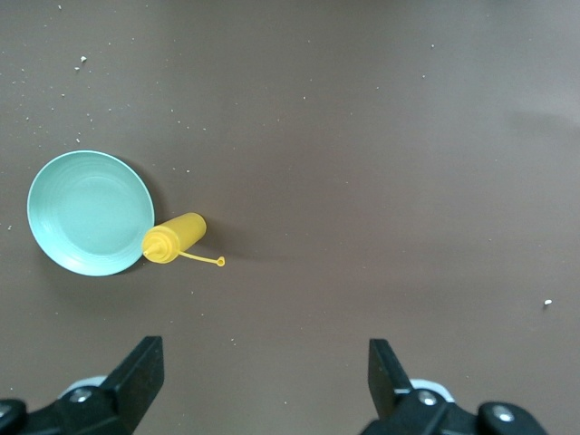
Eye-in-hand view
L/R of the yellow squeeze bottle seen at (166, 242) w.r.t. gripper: left
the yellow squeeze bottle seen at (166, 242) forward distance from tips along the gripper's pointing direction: 26cm
